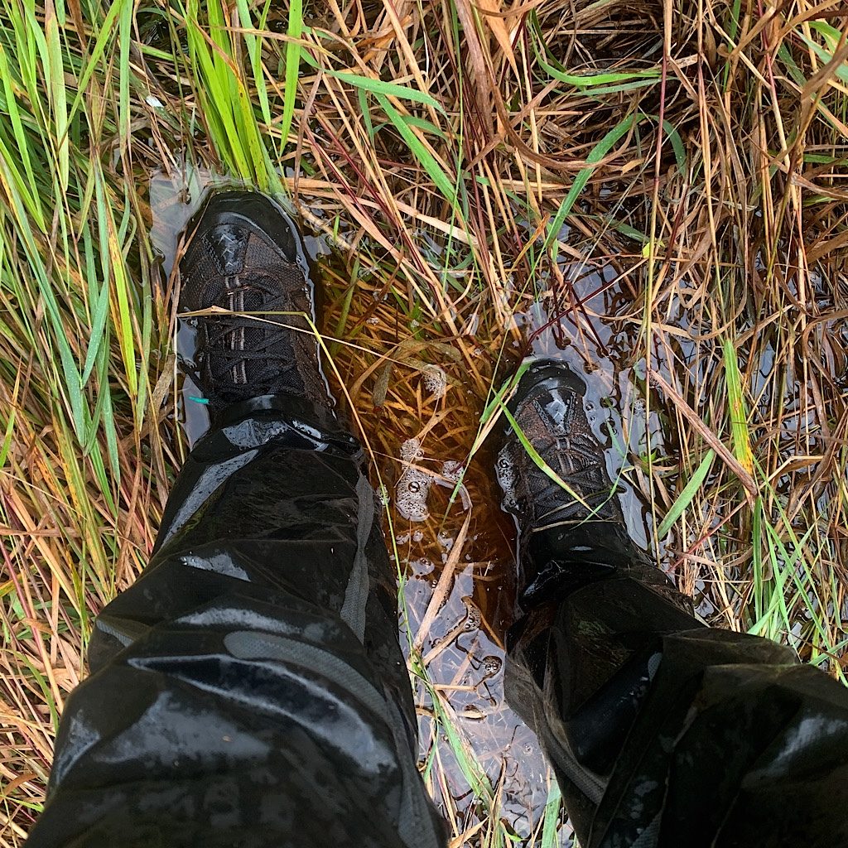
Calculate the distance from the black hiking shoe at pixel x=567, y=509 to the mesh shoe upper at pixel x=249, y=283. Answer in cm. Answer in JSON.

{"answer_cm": 33.0}

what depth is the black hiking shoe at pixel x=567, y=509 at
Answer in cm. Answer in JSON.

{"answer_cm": 74.7}

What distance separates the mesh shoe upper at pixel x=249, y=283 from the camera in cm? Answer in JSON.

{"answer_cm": 72.6}

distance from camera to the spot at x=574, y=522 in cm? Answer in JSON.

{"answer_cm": 73.3}

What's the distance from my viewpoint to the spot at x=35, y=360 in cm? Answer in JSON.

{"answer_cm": 66.3}

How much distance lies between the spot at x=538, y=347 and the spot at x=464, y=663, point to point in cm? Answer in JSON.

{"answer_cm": 28.7}

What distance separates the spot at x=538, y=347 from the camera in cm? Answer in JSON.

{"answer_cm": 75.9}

